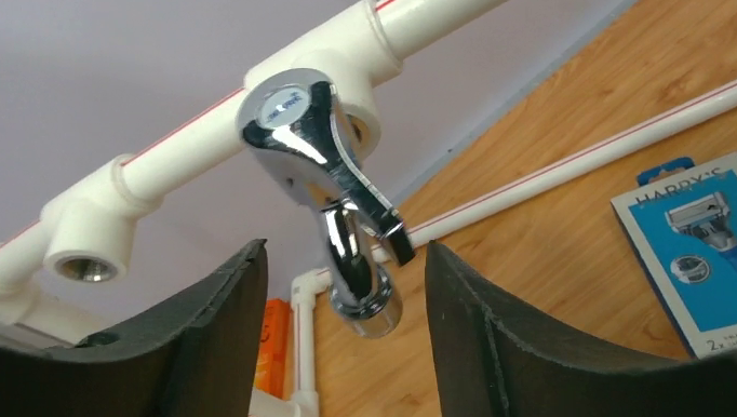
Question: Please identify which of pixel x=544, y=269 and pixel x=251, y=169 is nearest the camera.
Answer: Pixel x=544, y=269

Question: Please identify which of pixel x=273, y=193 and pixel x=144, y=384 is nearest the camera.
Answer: Pixel x=144, y=384

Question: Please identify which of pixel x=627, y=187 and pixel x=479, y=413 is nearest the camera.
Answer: Pixel x=479, y=413

